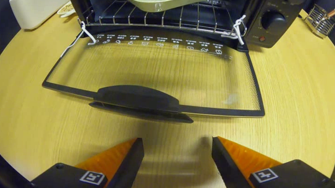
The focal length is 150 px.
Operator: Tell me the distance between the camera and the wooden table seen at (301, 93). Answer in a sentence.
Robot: The depth of the wooden table seen at (301, 93) is 196 mm.
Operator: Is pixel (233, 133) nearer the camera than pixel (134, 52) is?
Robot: Yes.
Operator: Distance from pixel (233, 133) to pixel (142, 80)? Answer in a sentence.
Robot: Measured in 3D, the distance from pixel (142, 80) to pixel (233, 133) is 144 mm.
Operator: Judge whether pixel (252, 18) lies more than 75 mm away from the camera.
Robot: Yes.
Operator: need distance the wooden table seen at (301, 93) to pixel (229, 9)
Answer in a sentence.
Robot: The distance of the wooden table seen at (301, 93) from pixel (229, 9) is about 222 mm.
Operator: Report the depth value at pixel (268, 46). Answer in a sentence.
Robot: The distance between the lens and pixel (268, 46) is 207 mm.
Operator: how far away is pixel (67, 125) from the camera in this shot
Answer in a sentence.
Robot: The estimated depth of pixel (67, 125) from the camera is 177 mm.
